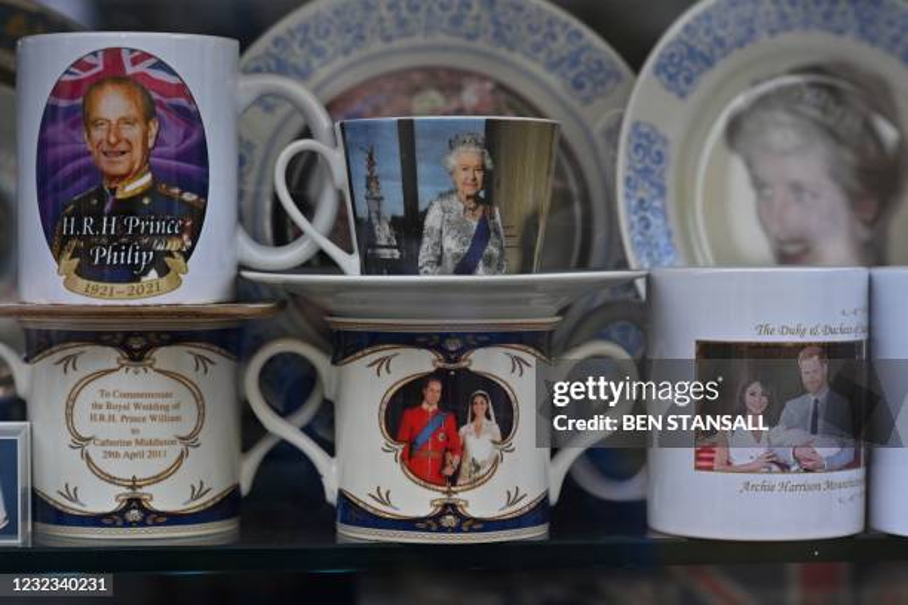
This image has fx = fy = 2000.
The saucer at [442, 292], length end to end, in meters? -> 0.140 m.
I want to know how far the saucer at [442, 292] is from the camera. Give it in meters. -> 0.687 m.
Whats the length of the mug handle at [325, 192]
Give it in meters. -> 0.071 m.
i need the depth for the mug handle at [325, 192]
Give it in meters. -> 0.752 m.
If I'm looking through this camera, how far away is the royal wedding commemorative mug at [432, 429], in meters? -> 0.704 m.
